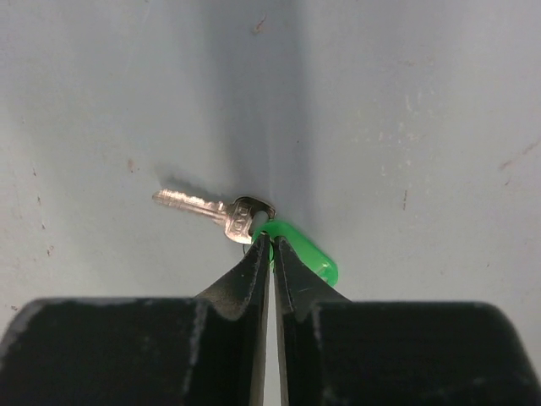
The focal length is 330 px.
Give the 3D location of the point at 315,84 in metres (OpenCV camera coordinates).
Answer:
(0.016, -0.046, 0.124)

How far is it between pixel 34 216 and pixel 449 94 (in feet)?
0.647

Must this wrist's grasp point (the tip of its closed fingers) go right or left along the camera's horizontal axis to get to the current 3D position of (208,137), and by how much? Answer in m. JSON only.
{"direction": "left", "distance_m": 0.026}

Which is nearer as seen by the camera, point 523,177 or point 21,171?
point 523,177

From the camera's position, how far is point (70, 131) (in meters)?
0.143

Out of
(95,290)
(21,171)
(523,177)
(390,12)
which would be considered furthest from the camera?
(95,290)

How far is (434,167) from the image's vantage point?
0.134m

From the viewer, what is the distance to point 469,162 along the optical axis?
0.432ft

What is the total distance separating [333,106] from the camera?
127mm

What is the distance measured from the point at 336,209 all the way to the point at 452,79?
67mm

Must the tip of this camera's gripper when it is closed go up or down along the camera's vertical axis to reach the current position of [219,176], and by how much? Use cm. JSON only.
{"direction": "up", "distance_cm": 2.9}

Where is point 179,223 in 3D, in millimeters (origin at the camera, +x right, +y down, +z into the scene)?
(-45, 9, 159)

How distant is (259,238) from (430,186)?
7.5cm

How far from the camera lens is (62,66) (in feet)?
0.427

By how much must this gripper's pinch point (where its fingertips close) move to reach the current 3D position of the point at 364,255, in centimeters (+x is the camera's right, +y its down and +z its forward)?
(4.4, 0.7, 0.7)

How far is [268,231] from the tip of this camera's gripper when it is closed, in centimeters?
0.5

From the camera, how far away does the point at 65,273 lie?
0.181 m

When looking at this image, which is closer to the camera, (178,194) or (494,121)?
(494,121)

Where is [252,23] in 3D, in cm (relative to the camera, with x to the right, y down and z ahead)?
(-0.8, -6.5, 11.7)

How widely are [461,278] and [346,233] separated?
0.061 meters

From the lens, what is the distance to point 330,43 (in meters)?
0.117

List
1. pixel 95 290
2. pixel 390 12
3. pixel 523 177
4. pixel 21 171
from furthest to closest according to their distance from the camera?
pixel 95 290
pixel 21 171
pixel 523 177
pixel 390 12

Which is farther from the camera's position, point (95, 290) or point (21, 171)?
point (95, 290)

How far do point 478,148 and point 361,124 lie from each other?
0.155 feet

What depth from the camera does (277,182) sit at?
144mm

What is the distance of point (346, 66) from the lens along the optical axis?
0.120 m
